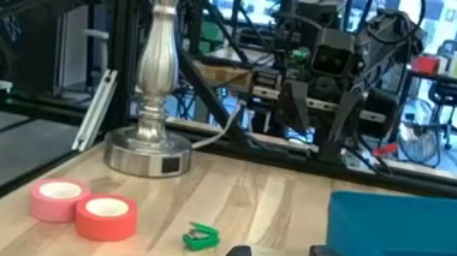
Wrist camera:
To drop the red tape roll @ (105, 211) out of the shot soonest, which way should the camera pan, left or right? Return JSON.
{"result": "right"}
If the red tape roll were dragged vertically to the bottom of the photo, would the bottom-right quarter contain it? Return JSON.
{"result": "no"}
